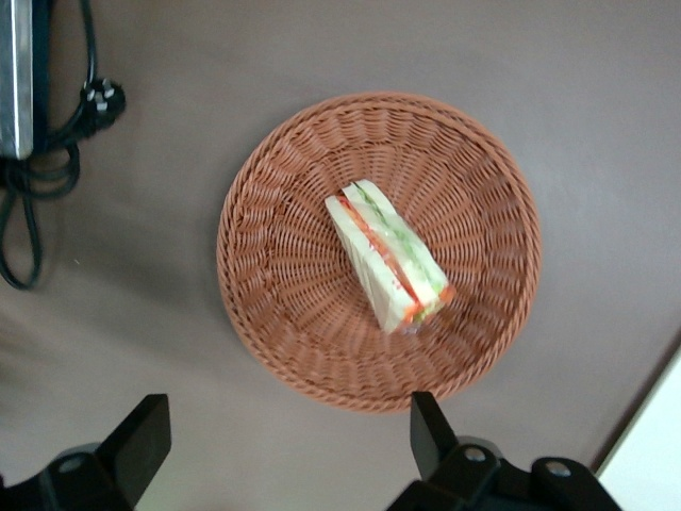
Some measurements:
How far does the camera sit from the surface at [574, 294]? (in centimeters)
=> Estimated at 43.5 centimeters.
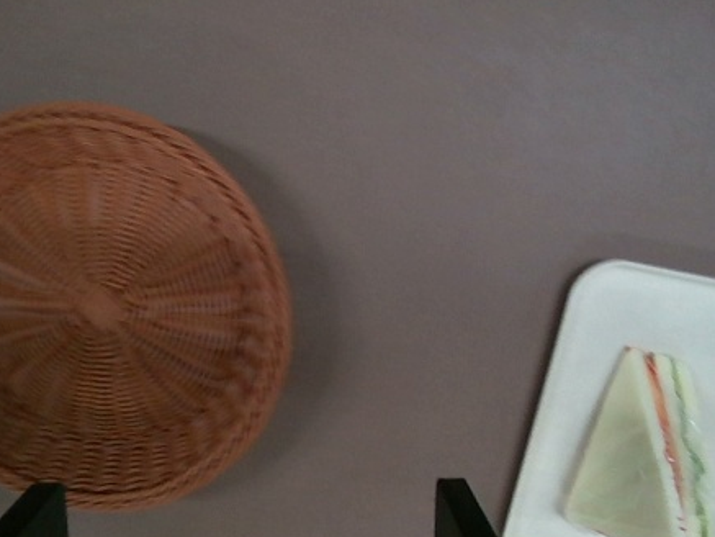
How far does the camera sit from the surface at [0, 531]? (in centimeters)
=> Estimated at 11.9 centimeters.
